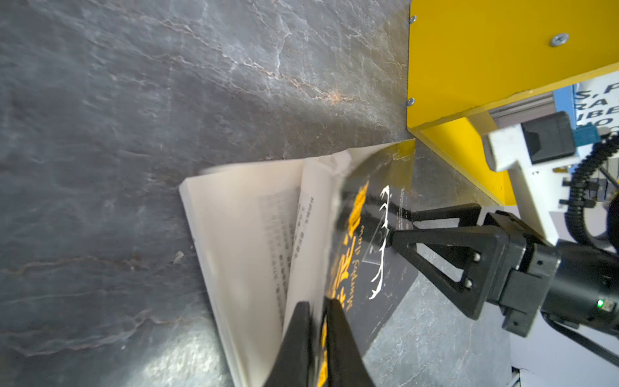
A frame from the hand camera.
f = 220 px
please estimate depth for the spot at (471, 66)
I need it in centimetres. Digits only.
24
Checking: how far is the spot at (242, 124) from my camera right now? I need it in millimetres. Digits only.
144
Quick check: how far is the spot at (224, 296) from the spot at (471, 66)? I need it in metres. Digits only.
0.32
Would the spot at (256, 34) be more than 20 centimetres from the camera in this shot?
Nope.
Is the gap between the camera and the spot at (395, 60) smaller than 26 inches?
Yep.
